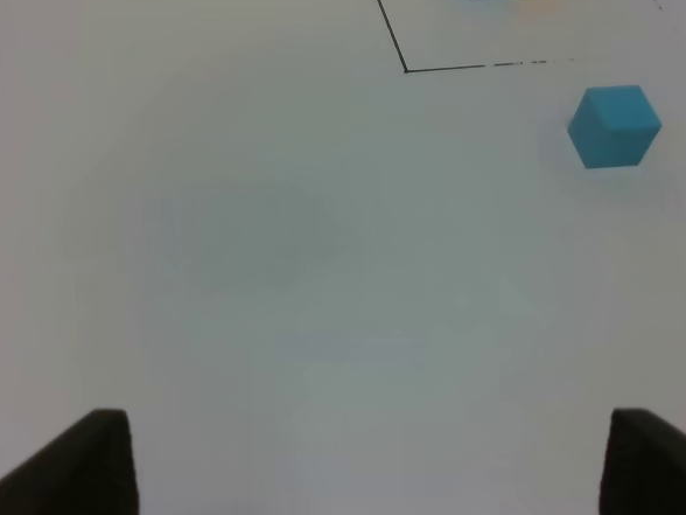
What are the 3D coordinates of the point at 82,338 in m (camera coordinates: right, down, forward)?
(-0.134, 0.042, 0.370)

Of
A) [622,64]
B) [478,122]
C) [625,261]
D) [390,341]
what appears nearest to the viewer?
[390,341]

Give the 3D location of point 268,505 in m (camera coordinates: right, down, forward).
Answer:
(-0.034, 0.114, 0.327)

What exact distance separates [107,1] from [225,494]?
0.383 meters

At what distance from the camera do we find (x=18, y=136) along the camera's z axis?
45.0 centimetres

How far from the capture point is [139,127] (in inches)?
18.27

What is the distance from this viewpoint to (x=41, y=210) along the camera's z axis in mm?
417

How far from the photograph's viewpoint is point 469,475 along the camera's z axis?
34.4 cm

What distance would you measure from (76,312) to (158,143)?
13.1 centimetres

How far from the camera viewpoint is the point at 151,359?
0.366m

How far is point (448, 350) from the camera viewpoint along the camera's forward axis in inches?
15.14

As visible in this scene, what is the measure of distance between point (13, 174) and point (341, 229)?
19.9cm

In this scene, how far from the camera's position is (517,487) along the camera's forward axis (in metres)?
0.341

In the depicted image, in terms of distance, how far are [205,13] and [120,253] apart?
0.226m

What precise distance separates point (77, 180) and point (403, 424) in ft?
0.798

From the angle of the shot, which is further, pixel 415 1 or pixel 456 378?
pixel 415 1

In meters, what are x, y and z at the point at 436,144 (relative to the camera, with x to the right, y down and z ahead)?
(0.064, -0.077, 0.478)

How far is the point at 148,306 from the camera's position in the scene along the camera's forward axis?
0.385m

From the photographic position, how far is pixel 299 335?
15.04 inches

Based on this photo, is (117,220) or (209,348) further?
(117,220)

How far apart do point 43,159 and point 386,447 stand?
27.2cm

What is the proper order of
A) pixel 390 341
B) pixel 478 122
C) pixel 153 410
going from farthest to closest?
pixel 478 122, pixel 390 341, pixel 153 410

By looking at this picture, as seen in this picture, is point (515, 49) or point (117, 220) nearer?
point (117, 220)
